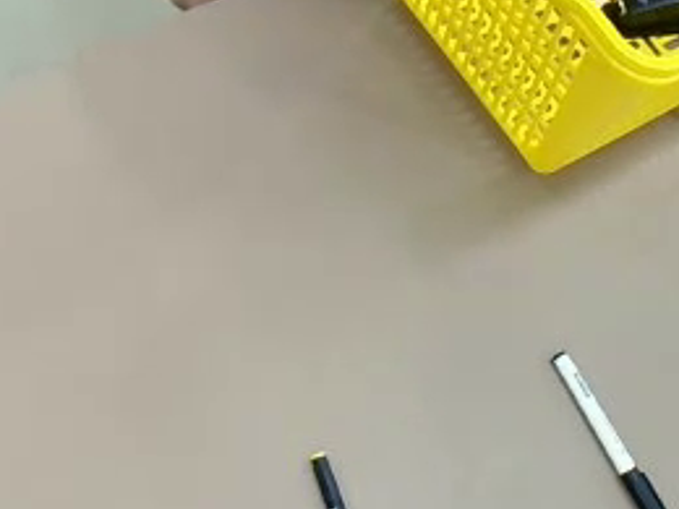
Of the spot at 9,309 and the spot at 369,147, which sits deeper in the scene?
The spot at 369,147 sits farther back.
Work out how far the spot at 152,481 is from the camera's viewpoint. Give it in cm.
The spot at 152,481 sits about 52.4cm away.
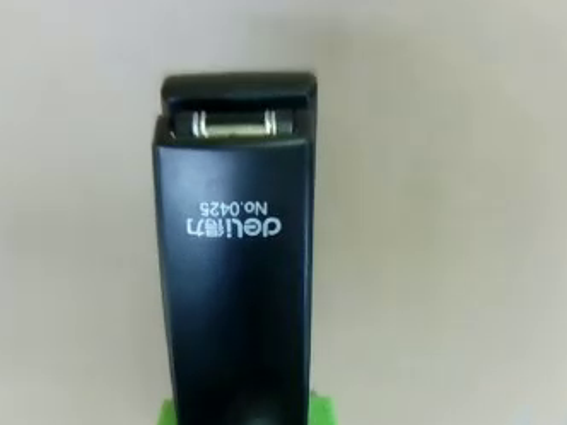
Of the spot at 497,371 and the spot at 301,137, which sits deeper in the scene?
The spot at 497,371 sits farther back.
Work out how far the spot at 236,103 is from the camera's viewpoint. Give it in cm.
The spot at 236,103 sits about 10.1cm away.
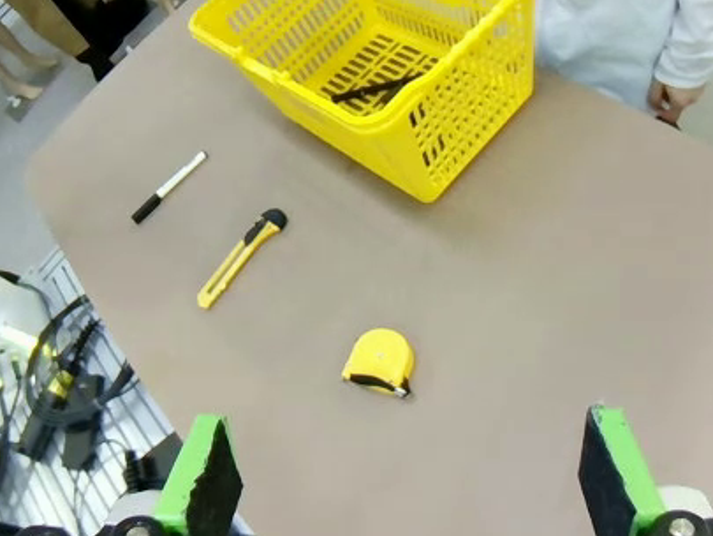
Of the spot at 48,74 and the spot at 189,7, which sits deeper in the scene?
The spot at 48,74 sits farther back.
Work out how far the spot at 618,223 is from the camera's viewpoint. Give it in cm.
The spot at 618,223 sits about 59.2cm away.
